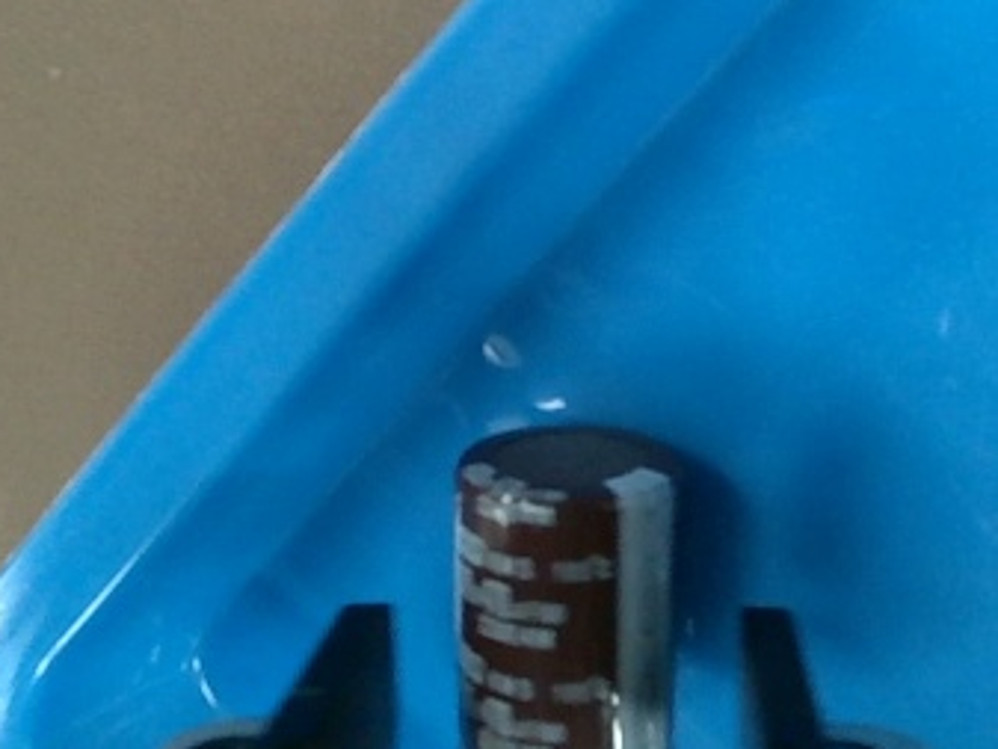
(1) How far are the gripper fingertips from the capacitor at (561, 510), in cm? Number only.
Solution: 4.4
